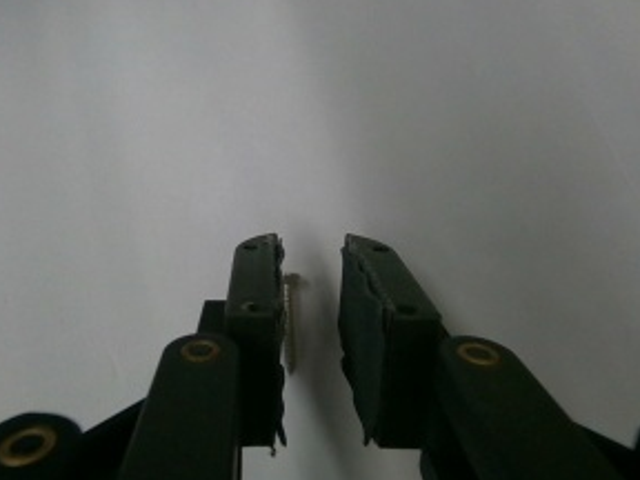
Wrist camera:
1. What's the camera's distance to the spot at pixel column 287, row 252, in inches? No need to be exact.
5 in
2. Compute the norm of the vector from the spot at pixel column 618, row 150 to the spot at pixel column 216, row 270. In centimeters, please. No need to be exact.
11 cm
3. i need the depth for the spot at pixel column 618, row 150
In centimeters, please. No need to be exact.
13 cm
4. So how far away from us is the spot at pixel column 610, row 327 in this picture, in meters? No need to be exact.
0.12 m
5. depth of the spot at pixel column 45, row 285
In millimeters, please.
124 mm
